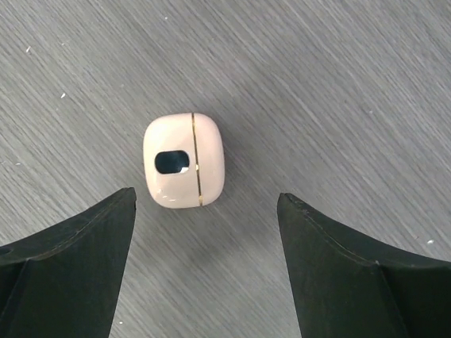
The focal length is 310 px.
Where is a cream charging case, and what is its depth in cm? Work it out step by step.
Location: (182, 145)
Edge pixels: (179, 113), (188, 207)
Size in the image = √((188 - 179)² + (207 - 113)²) = 94 px
True size ≈ 5.2 cm
Depth = focal length × true size / size in the image = 310 × 5.2 / 94 = 17.1 cm
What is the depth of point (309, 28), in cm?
19.2
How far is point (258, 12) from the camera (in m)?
0.19
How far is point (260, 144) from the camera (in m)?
0.19
